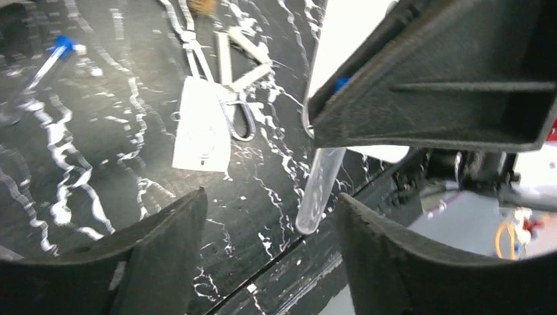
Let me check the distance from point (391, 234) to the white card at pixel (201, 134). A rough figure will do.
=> That's roughly 26 cm.
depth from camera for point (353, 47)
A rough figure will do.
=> Its depth is about 40 cm.
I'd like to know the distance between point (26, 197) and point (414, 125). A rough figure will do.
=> Close to 30 cm.
